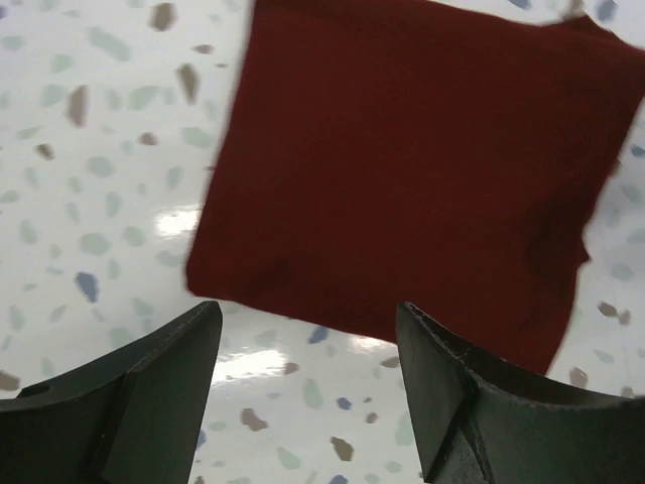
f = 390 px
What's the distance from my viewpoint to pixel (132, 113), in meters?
Maybe 0.252 m.
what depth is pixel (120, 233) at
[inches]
Approximately 10.0 in.
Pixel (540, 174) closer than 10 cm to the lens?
Nope
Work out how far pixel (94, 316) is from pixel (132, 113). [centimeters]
The distance is about 13.5 cm.
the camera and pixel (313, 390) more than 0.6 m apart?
Nope
